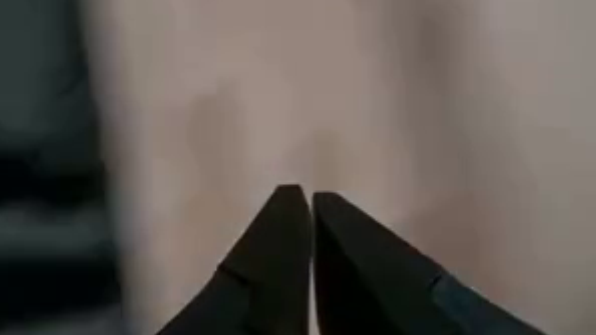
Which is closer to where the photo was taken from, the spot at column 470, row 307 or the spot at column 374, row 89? The spot at column 470, row 307.
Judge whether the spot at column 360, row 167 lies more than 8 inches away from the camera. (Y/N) Y.
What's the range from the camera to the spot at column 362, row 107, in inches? 15.9 inches.
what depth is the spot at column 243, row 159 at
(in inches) 17.3 inches.
